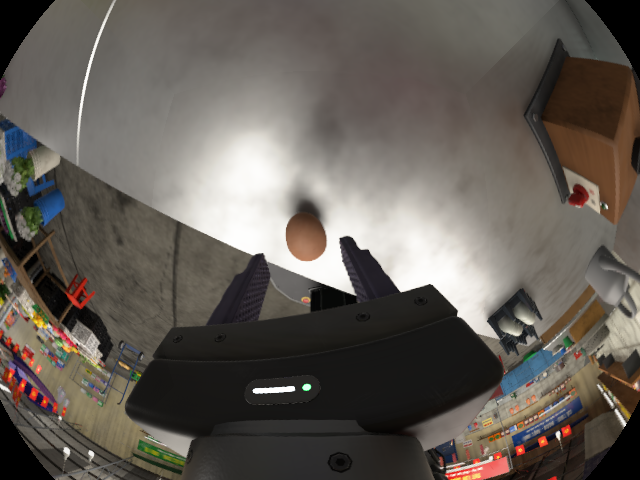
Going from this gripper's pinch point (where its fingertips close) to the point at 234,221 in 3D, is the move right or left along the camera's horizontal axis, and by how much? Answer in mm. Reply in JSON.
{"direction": "left", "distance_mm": 86}

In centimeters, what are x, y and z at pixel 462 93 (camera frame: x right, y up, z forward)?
(14.7, 15.1, 15.2)

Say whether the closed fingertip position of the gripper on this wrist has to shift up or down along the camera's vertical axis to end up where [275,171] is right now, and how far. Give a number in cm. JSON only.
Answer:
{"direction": "up", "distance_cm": 8.4}

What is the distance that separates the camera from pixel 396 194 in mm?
220

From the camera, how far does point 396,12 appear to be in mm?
110

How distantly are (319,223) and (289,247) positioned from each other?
1.54 inches

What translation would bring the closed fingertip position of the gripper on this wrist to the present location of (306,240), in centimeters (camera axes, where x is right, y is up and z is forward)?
(0.1, 1.5, 1.9)

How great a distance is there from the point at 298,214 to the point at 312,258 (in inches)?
1.86

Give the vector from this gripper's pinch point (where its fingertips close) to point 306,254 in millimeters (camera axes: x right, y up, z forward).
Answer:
(1, 1, 28)

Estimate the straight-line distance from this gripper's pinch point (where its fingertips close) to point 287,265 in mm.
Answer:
96

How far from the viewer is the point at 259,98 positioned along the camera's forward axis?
0.538ft

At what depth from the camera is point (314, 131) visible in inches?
7.25

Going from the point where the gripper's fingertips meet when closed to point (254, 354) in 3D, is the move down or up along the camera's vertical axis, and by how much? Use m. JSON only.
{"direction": "down", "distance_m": 0.019}

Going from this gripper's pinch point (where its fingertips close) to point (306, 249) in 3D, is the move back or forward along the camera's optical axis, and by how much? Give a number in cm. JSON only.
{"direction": "forward", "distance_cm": 2.4}

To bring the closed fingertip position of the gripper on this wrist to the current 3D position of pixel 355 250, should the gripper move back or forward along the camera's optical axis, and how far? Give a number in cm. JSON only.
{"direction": "back", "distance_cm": 4.0}

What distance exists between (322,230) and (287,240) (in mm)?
36

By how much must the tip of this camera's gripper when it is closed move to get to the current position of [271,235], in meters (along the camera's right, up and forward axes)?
(-0.043, 0.021, 0.064)

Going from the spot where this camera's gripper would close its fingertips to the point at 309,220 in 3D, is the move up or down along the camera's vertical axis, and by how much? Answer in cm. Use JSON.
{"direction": "up", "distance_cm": 3.4}

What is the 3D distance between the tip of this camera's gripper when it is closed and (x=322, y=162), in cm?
9.4

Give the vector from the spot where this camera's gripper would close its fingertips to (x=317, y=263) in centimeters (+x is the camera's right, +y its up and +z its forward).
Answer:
(1.1, -1.5, 8.9)
